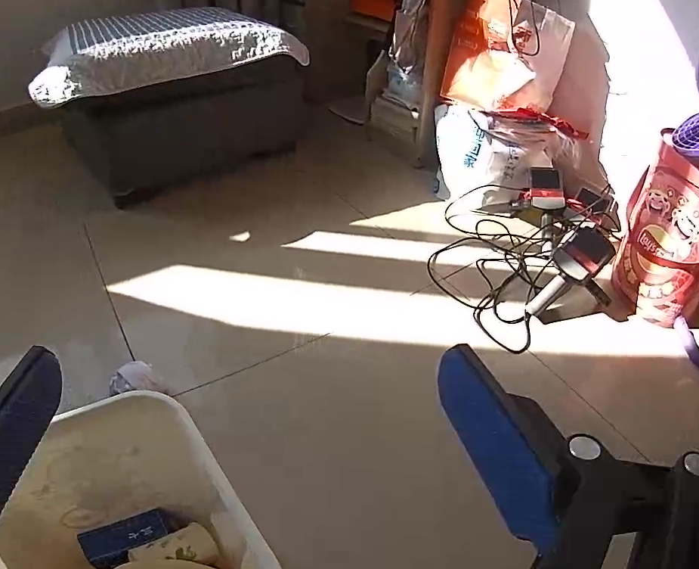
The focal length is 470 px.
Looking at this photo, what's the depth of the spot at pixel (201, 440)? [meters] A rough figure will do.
~0.33 meters.
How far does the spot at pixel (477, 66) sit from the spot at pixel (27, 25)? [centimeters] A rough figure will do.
~147 centimeters.
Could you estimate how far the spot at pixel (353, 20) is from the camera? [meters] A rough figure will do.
~1.46 meters.
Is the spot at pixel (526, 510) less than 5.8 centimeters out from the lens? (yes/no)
No.
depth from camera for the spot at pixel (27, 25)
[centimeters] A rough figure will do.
~114 centimeters.
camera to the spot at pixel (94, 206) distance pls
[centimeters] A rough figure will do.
~100 centimeters.
